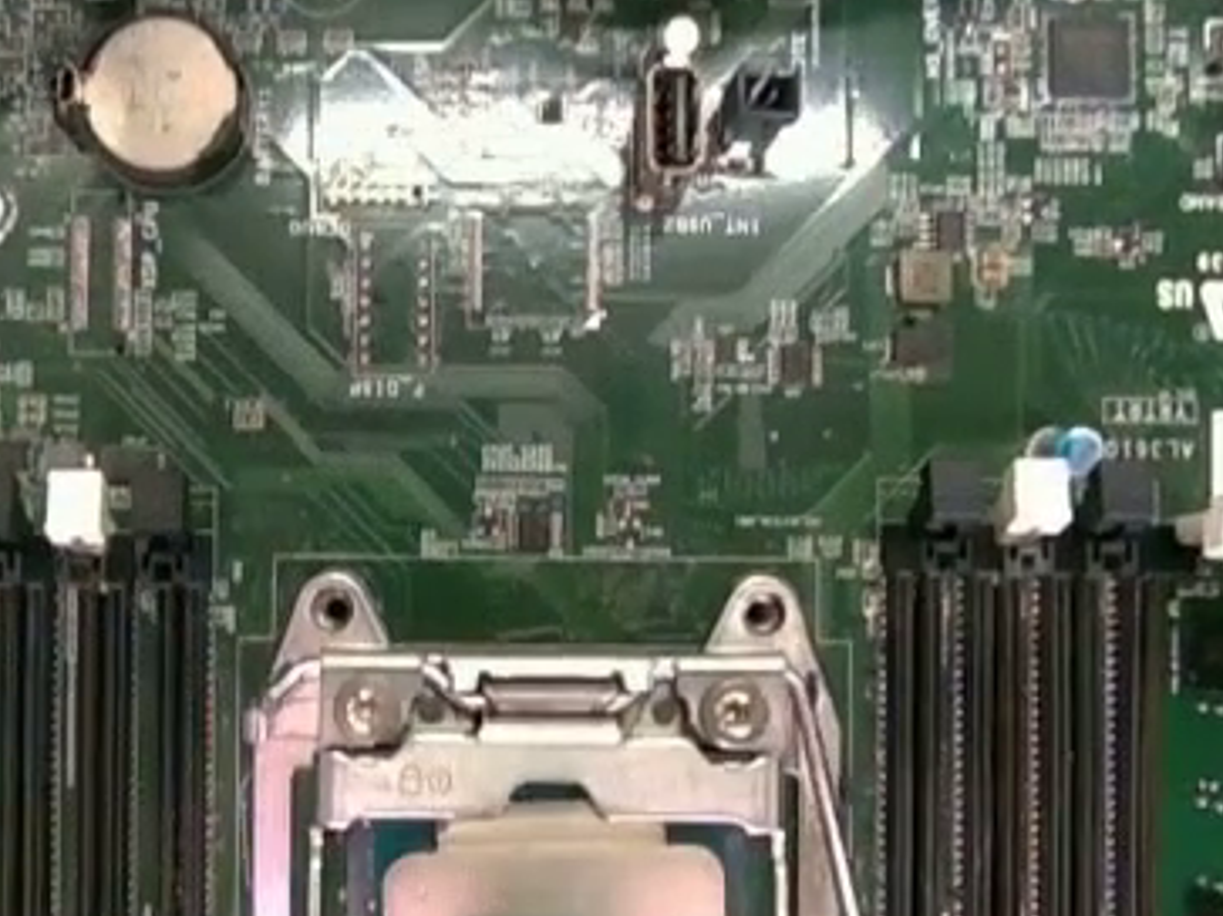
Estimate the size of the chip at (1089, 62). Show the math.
Physical size ≈ 1.2 cm
Edge pixels: (1089, 15), (1089, 102)
Size in the image = 102 - 15 = 87 px
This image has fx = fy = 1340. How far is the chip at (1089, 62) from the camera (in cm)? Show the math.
Distance = focal length * physical size / size in the image = 1340 * 1.2 / 87 = 18.5 cm
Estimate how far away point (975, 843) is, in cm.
17.0
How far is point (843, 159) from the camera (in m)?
0.176
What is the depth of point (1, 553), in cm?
16.0
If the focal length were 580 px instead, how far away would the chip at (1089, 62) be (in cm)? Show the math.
Distance = focal length * physical size / size in the image = 580 * 1.2 / 87 = 8.0 cm
